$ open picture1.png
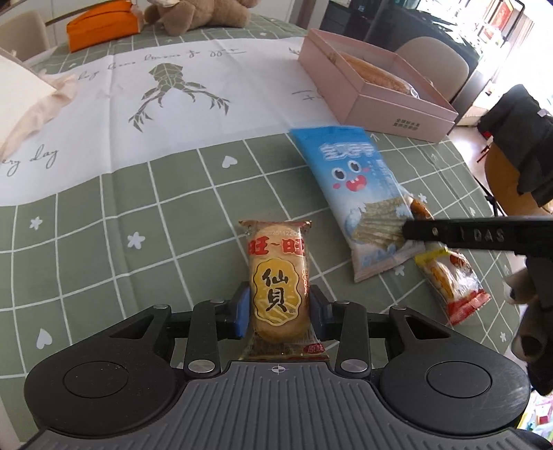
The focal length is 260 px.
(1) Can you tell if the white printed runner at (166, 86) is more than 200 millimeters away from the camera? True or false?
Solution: true
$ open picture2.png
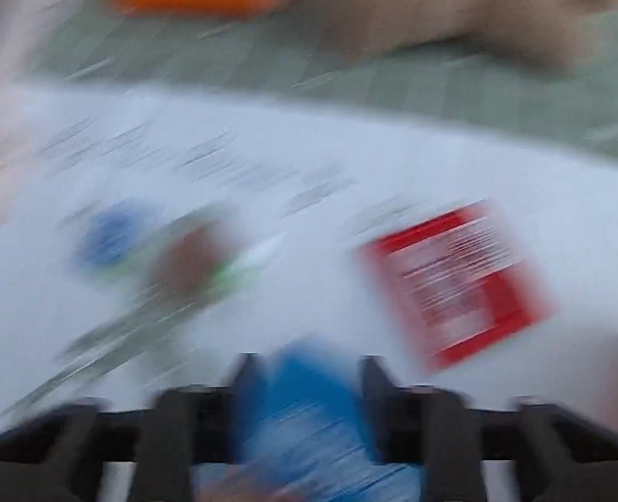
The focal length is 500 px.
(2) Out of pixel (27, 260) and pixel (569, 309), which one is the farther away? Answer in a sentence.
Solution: Of pixel (27, 260) and pixel (569, 309), the camera is farther from pixel (27, 260).
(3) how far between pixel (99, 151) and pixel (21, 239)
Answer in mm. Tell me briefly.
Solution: distance from pixel (99, 151) to pixel (21, 239) is roughly 74 millimeters
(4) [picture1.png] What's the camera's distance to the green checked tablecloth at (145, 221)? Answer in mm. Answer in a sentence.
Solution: The green checked tablecloth at (145, 221) appears at a camera distance of 176 millimeters.
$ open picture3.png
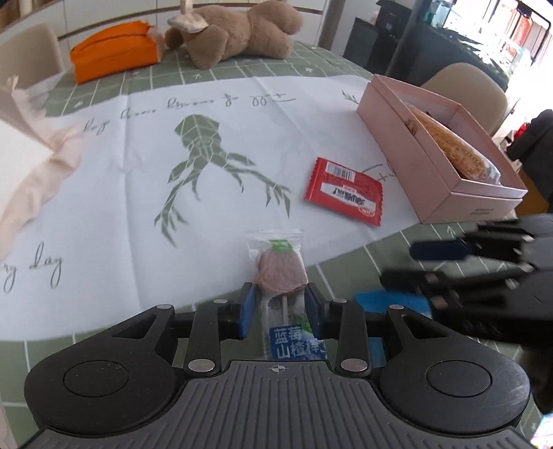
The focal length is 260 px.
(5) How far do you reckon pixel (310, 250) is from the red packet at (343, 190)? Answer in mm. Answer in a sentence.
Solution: The red packet at (343, 190) lies at a distance from pixel (310, 250) of about 70 millimeters.
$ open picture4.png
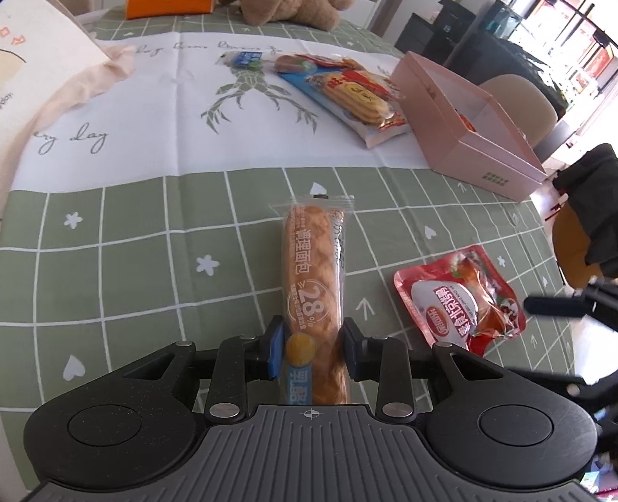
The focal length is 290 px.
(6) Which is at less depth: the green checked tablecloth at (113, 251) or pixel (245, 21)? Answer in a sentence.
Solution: When the green checked tablecloth at (113, 251) and pixel (245, 21) are compared by distance to the camera, the closer is the green checked tablecloth at (113, 251).
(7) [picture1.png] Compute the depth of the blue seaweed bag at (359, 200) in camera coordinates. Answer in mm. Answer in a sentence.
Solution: Looking through the camera, the blue seaweed bag at (359, 200) is about 205 millimeters away.
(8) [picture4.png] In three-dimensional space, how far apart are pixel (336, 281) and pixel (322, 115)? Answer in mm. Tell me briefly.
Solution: The straight-line distance between pixel (336, 281) and pixel (322, 115) is 210 millimeters.
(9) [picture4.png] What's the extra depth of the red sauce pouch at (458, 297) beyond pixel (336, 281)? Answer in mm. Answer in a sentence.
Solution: Along the optical axis, the red sauce pouch at (458, 297) lies beyond pixel (336, 281) by 53 millimeters.
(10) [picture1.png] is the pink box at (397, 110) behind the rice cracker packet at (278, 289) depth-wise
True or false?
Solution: true
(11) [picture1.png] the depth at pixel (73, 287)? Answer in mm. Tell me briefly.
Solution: The scene depth at pixel (73, 287) is 136 millimeters.
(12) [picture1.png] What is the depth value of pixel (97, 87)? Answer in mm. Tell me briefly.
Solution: Looking through the camera, pixel (97, 87) is about 246 millimeters away.
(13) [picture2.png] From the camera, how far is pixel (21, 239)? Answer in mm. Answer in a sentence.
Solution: By my estimate, pixel (21, 239) is 257 millimeters from the camera.
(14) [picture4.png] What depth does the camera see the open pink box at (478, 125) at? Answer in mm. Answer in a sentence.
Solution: The open pink box at (478, 125) lies at roughly 428 millimeters from the camera.
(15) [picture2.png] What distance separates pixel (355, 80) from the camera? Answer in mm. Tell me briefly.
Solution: Pixel (355, 80) has a depth from the camera of 307 millimeters.
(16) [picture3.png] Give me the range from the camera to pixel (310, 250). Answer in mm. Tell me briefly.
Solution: The camera is separated from pixel (310, 250) by 195 millimeters.
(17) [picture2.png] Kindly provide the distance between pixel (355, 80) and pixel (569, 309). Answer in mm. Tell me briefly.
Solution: The 3D distance between pixel (355, 80) and pixel (569, 309) comes to 190 millimeters.
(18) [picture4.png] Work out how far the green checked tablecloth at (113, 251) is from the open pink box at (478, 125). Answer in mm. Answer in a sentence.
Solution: A straight line from the green checked tablecloth at (113, 251) to the open pink box at (478, 125) would be 553 millimeters long.
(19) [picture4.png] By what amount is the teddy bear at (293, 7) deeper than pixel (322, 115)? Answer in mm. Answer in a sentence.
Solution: From the camera, the teddy bear at (293, 7) is more distant than pixel (322, 115) by 92 millimeters.
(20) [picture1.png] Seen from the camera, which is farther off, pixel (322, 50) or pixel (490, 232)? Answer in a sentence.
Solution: Measured from the camera, the farther of pixel (322, 50) and pixel (490, 232) is pixel (322, 50).
